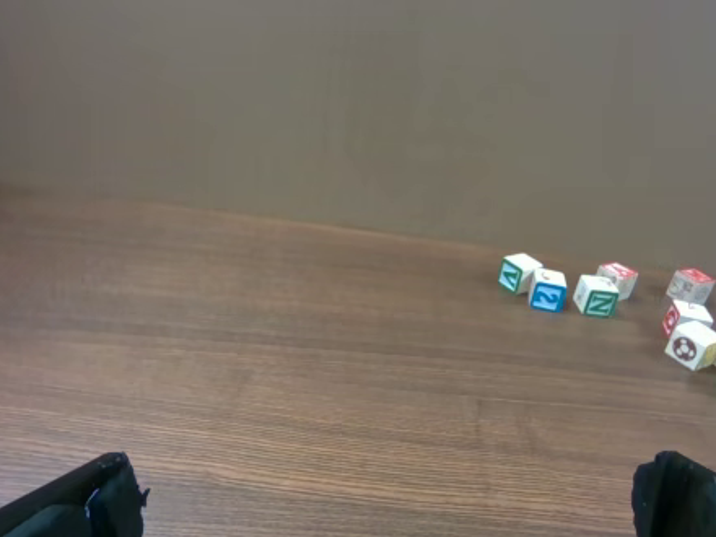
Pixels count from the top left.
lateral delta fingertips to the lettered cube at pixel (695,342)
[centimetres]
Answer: right 25.8 centimetres
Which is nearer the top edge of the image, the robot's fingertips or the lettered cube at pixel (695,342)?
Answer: the lettered cube at pixel (695,342)
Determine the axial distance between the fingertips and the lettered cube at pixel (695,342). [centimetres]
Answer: about 31.8 centimetres
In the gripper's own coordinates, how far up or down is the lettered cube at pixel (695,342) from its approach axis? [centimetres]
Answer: down 16.4 centimetres
